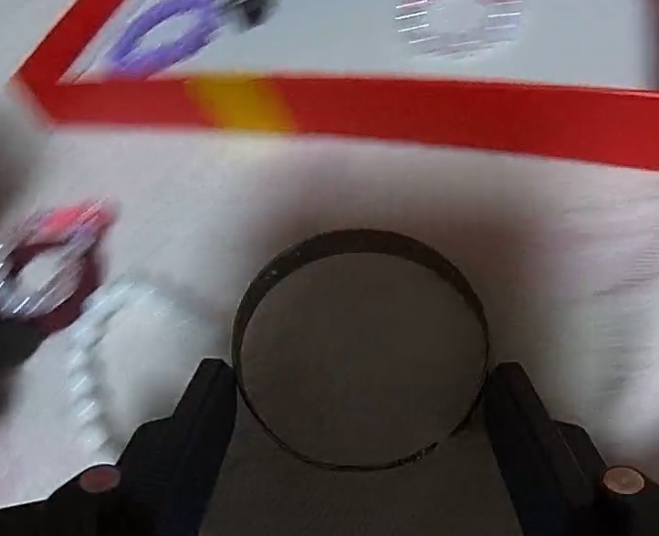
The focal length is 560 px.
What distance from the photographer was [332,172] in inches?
6.80

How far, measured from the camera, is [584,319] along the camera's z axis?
0.127 m

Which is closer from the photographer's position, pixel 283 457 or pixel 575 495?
pixel 575 495

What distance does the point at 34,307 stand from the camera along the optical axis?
184mm

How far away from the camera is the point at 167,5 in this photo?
246 mm

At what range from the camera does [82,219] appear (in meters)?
0.196

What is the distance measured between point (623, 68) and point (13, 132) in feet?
0.915

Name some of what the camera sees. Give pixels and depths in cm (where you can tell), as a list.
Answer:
- red box (401, 116): 15.8 cm
- dark bangle (360, 362)

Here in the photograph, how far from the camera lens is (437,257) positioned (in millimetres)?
140

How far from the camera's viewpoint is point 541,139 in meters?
0.147

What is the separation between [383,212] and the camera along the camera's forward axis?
0.526ft

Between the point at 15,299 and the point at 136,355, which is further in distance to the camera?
the point at 15,299

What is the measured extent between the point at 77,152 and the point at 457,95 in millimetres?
165

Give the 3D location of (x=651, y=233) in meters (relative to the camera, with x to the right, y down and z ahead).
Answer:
(0.086, -0.008, 0.132)

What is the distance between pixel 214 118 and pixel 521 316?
0.402 feet

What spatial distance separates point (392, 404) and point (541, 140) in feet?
0.274

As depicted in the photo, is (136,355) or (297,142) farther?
(297,142)

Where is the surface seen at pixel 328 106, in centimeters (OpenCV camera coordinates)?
(-0.1, -4.8, 16.4)
